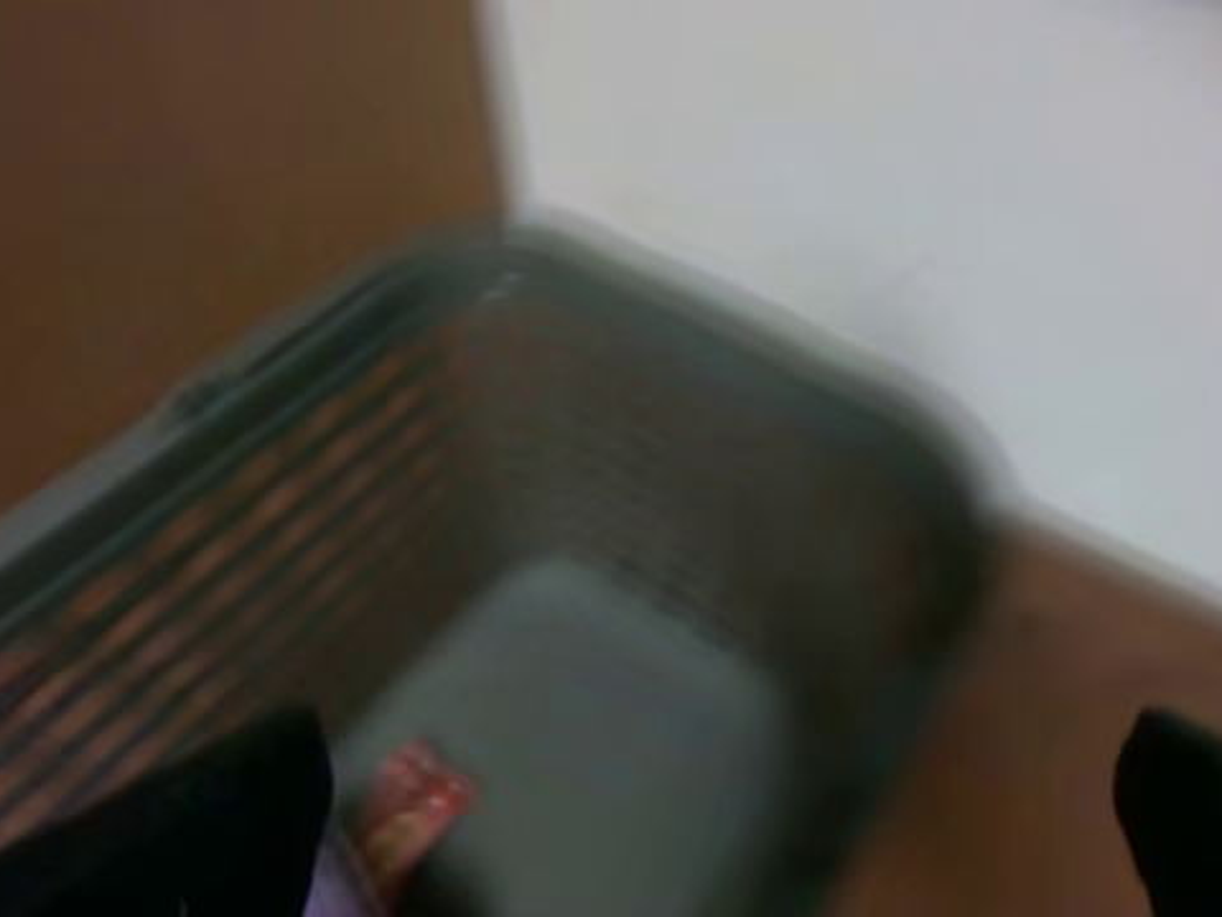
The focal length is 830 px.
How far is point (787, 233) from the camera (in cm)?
57.4
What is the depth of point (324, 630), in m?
0.42
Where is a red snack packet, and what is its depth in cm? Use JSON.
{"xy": [421, 793], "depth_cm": 47.1}
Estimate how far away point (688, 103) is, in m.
0.55
